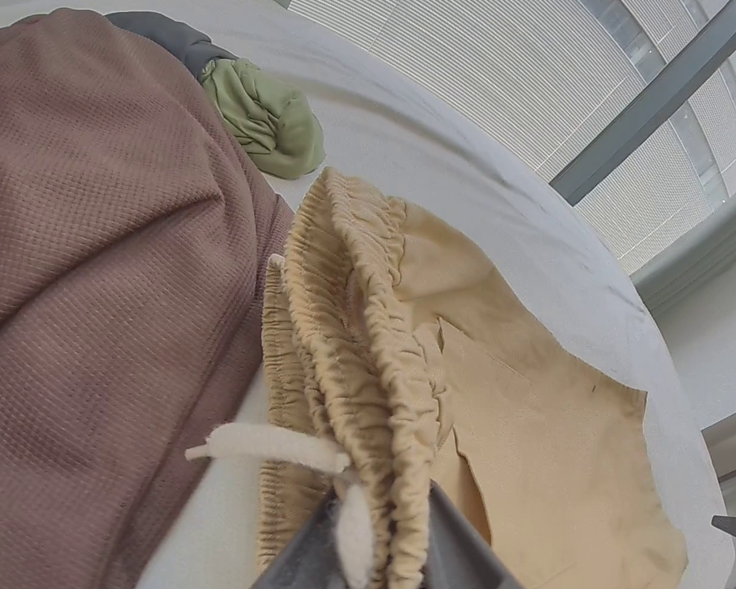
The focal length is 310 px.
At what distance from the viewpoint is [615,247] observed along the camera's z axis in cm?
138.7

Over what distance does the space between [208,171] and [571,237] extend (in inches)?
33.37

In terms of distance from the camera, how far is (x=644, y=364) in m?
0.501

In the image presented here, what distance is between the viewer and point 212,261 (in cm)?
13.5

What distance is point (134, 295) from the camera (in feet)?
0.346

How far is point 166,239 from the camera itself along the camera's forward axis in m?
0.121

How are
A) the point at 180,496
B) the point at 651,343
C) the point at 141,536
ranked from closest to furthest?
the point at 141,536 < the point at 180,496 < the point at 651,343

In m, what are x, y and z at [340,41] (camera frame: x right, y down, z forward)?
(-0.080, -0.702, 0.741)

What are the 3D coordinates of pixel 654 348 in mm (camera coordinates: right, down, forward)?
(802, 140, 671)

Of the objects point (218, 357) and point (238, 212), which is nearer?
point (218, 357)

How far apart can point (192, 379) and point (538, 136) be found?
4.892 ft

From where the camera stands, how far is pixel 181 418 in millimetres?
103

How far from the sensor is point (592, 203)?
4.058 feet

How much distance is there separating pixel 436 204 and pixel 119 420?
342 mm

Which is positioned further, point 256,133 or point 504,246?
point 504,246

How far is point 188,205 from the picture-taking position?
0.130 metres

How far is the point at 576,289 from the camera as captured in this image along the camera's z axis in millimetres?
472

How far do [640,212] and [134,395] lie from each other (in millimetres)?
1881

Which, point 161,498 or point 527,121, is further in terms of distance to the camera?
point 527,121

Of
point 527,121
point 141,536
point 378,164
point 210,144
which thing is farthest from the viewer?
point 527,121

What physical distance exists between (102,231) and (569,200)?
1560 mm

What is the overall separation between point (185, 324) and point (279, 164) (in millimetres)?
161

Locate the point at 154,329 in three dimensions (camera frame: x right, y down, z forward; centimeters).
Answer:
(-8.3, 1.2, 10.8)
